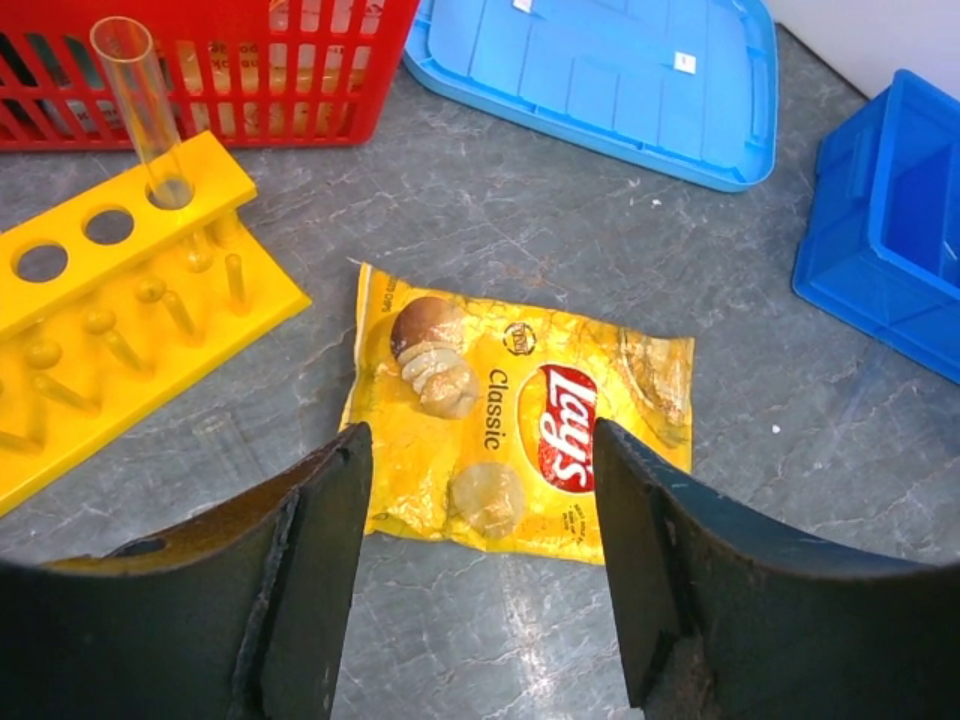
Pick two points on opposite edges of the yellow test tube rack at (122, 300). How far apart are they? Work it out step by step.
Real size ~ 11.4 cm
Opposite edges: (36, 217), (164, 402)
Size in pixels = sqrt((164 - 36)**2 + (402 - 217)**2) = 225 px
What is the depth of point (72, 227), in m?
0.266
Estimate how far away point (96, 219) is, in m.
0.285
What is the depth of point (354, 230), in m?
0.402
